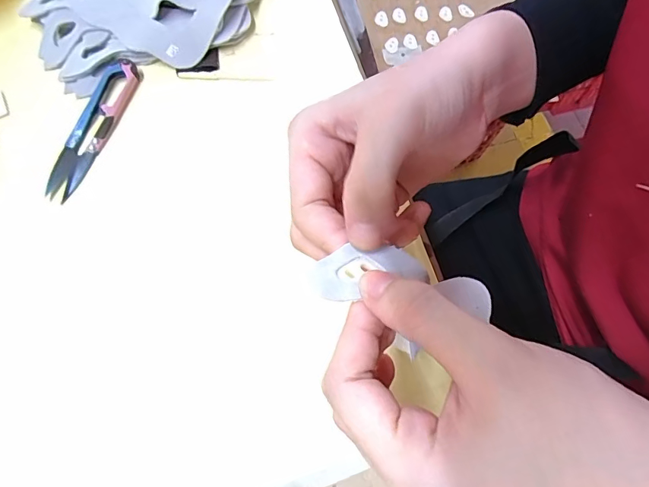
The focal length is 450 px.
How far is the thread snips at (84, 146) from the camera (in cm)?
27.7
